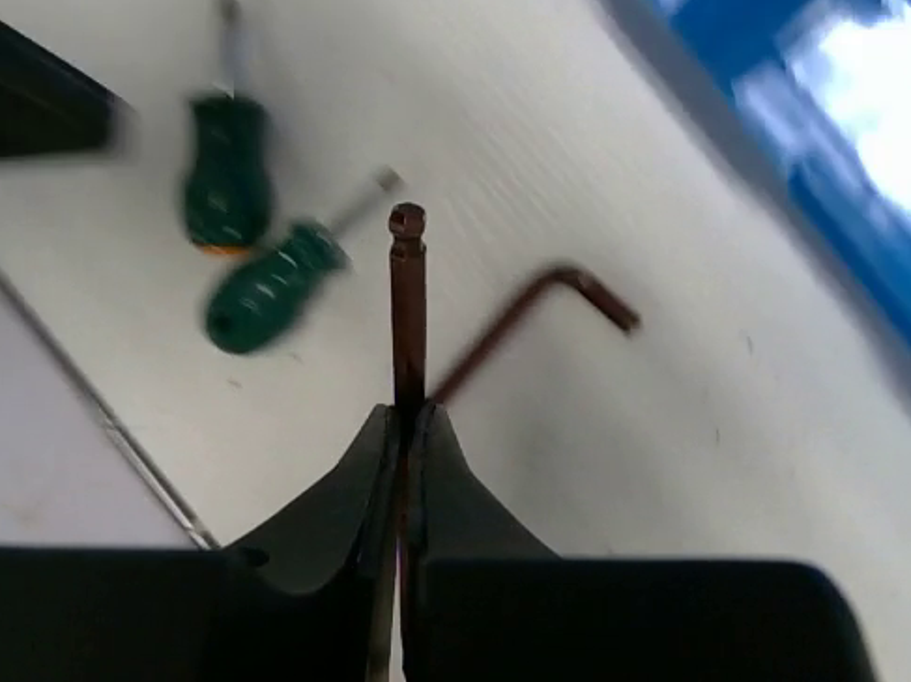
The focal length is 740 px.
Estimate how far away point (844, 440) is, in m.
0.250
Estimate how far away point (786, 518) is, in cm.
26.3
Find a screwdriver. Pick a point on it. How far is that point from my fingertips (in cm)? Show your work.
Where the fingertips would meet: pixel (412, 421), depth ≈ 14.9 cm
Screwdriver: pixel (259, 301), depth ≈ 27.8 cm
Forward = object depth − fingertip depth = 27.8 − 14.9 = 12.9 cm
Right of the fingertips ≈ -6.4 cm
Down from the fingertips ≈ -3.1 cm
Distance = √(forward² + right² + down²) = √(12.9² + (-6.4)² + (-3.1)²) = 14.7 cm
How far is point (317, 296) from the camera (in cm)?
30.2
